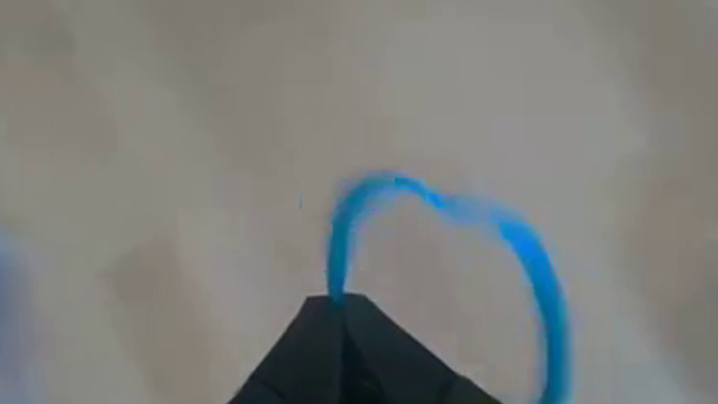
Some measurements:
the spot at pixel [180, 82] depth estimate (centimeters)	32
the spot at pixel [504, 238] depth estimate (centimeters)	31
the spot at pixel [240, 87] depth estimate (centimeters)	32
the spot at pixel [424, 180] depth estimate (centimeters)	31
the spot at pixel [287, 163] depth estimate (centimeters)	31
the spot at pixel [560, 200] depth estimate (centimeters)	31
